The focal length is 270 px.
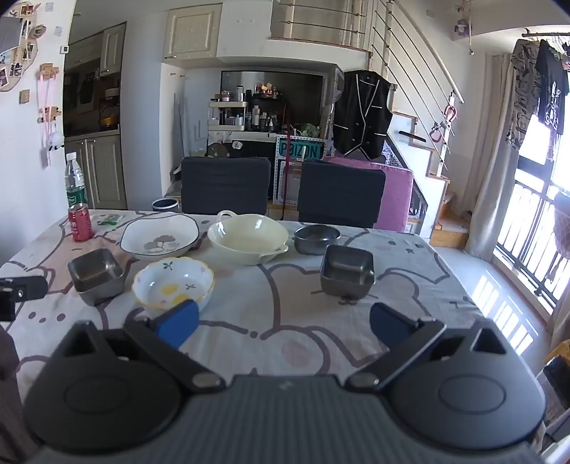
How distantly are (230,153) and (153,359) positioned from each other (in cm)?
226.9

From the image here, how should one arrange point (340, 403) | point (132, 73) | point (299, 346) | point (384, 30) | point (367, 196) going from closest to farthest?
1. point (340, 403)
2. point (299, 346)
3. point (367, 196)
4. point (384, 30)
5. point (132, 73)

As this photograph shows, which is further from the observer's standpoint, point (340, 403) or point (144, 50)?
point (144, 50)

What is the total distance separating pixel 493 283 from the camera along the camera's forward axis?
6.118 ft

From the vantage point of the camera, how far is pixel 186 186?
1069 mm

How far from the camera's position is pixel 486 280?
189.9cm

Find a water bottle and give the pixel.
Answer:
(74, 182)

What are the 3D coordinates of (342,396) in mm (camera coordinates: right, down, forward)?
(13, 34, 50)

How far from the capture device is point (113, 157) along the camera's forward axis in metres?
2.042

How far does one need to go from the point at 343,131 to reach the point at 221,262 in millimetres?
1715

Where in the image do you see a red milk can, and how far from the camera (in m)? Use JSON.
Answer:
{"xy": [79, 222], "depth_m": 0.538}

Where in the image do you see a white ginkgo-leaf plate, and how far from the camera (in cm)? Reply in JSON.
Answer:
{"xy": [159, 237], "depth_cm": 61.3}

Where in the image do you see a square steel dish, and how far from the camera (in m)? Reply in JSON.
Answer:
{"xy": [96, 274], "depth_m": 0.451}

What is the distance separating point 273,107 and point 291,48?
22.45 inches

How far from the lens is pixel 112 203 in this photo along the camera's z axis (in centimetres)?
226.0

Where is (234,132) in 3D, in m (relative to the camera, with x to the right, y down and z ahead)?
(-0.423, -0.924, 2.068)

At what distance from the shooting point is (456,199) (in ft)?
8.676

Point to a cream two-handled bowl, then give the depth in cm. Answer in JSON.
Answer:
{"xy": [248, 237], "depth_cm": 63.1}

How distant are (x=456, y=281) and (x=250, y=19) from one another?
7.026ft

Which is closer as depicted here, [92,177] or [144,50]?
[144,50]

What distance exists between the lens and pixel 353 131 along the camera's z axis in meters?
1.878

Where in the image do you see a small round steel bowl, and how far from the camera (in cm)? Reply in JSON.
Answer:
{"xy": [316, 238], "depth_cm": 64.8}

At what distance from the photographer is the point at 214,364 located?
328 millimetres
